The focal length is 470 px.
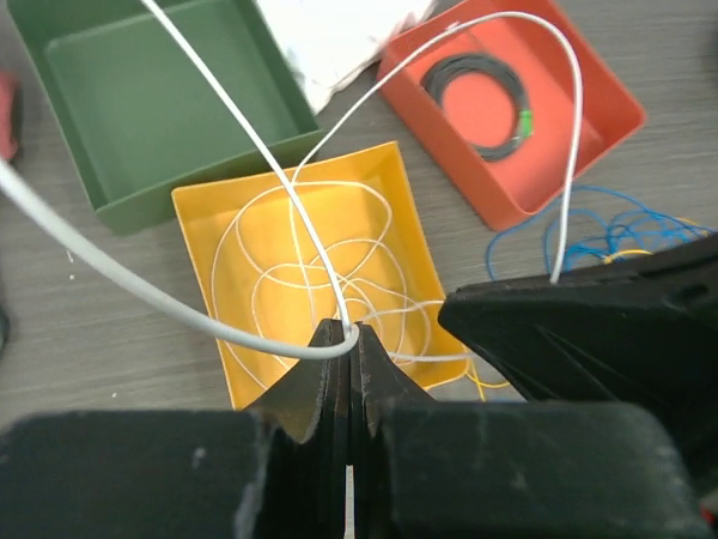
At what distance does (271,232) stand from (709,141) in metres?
0.515

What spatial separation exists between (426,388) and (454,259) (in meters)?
0.129

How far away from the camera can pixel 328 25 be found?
41.8 cm

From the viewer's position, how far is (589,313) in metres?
0.136

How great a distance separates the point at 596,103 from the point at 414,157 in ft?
0.671

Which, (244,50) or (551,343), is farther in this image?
(244,50)

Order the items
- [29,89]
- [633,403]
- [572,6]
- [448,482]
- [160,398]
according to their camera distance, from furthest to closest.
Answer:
[572,6] → [29,89] → [160,398] → [633,403] → [448,482]

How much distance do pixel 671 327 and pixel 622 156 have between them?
0.465m

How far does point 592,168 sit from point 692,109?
0.169m

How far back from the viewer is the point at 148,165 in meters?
0.407

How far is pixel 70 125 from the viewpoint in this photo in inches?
15.08

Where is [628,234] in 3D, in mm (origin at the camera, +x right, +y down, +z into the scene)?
(285, -37, 493)

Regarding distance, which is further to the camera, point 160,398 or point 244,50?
point 244,50

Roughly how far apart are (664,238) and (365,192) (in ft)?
1.082

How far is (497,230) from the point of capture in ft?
1.497

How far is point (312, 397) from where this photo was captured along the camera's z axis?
84 mm

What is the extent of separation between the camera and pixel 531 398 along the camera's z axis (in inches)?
6.34

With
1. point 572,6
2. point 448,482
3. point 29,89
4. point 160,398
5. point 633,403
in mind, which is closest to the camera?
point 448,482

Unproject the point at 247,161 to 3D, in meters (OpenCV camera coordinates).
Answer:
(-0.087, -0.084, 0.367)

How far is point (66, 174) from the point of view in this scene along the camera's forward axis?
393 millimetres

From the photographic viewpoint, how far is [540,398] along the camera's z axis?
0.160 meters

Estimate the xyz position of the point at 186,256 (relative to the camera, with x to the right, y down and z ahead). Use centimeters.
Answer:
(-14.7, -1.1, 39.8)

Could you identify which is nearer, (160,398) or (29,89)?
(160,398)
